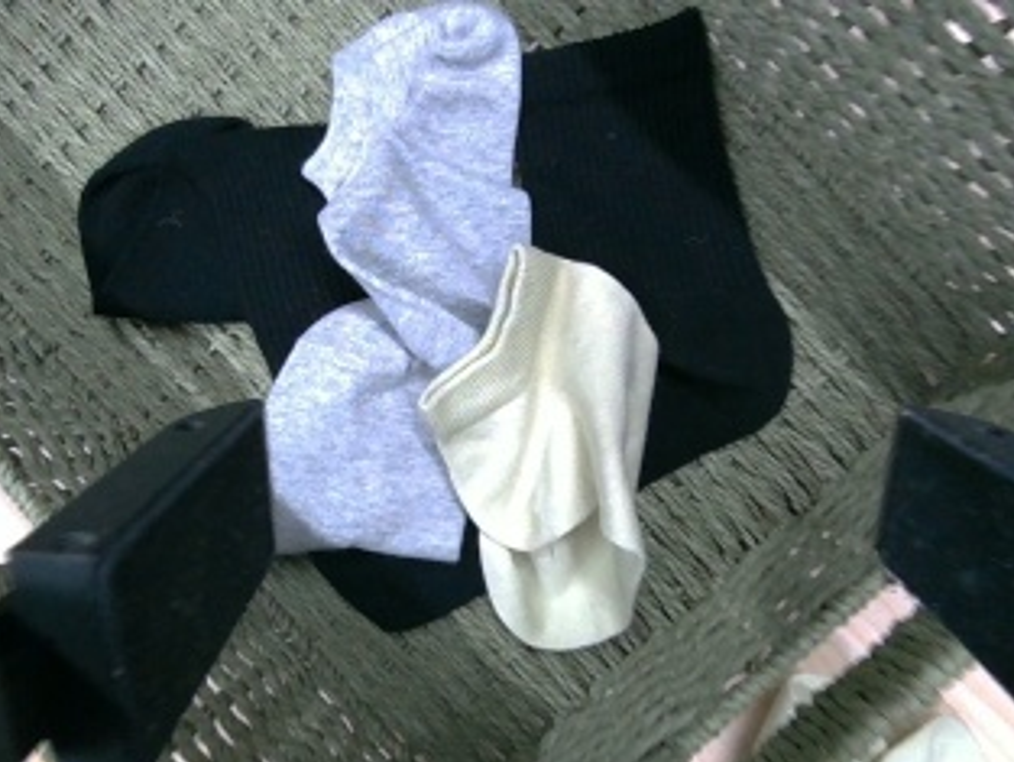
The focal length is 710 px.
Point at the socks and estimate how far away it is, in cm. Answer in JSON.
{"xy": [571, 536], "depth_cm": 23.3}
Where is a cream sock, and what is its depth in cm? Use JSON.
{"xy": [555, 439], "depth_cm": 22.3}
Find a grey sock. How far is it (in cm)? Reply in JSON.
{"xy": [416, 209], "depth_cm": 22.9}
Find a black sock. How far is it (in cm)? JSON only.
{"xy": [701, 257], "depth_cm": 24.3}
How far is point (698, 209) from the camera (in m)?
0.24
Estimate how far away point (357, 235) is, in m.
0.22
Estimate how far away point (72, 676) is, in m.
0.06
